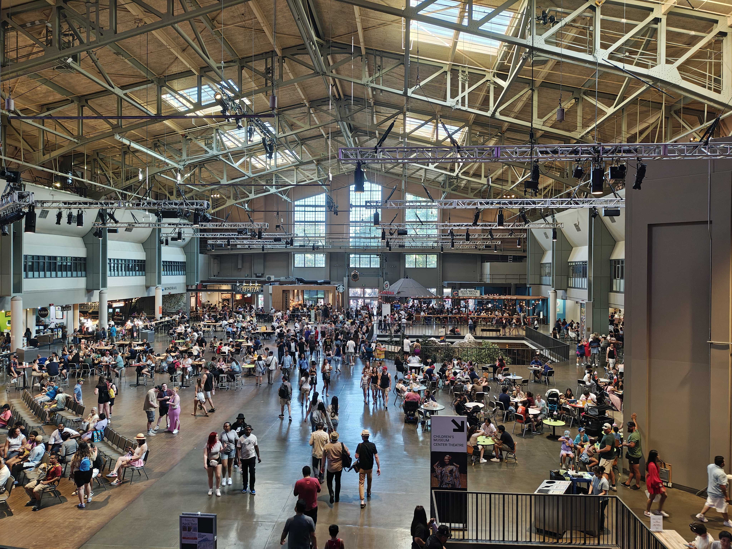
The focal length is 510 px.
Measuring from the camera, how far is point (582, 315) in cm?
2631

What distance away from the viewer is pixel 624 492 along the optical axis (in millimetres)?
8523

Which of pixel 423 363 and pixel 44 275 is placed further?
pixel 44 275

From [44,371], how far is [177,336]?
769 cm

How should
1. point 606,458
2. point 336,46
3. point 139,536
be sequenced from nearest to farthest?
1. point 139,536
2. point 606,458
3. point 336,46

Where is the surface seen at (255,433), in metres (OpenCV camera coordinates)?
(-2.44, 3.52, 11.19)

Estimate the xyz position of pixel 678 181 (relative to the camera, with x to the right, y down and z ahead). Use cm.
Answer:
(551, -163, 891)

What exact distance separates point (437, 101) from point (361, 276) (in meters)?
28.8

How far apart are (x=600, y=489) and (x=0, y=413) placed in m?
12.4

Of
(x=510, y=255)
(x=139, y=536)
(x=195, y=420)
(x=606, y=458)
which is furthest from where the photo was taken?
(x=510, y=255)

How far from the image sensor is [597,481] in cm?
735

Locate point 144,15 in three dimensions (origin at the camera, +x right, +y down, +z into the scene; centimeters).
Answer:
(-562, -656, 1283)

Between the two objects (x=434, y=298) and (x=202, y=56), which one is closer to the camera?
(x=202, y=56)

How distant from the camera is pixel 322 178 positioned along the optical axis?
3709 cm

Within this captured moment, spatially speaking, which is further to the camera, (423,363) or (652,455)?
(423,363)

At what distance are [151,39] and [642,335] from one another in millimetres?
14298

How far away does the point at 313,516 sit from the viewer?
259 inches

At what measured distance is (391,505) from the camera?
7.64m

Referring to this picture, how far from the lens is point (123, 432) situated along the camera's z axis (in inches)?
445

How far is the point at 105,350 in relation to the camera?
18.2m

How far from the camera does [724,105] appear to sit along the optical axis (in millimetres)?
10633

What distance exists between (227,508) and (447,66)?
13858 millimetres

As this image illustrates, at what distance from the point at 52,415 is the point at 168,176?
2015cm
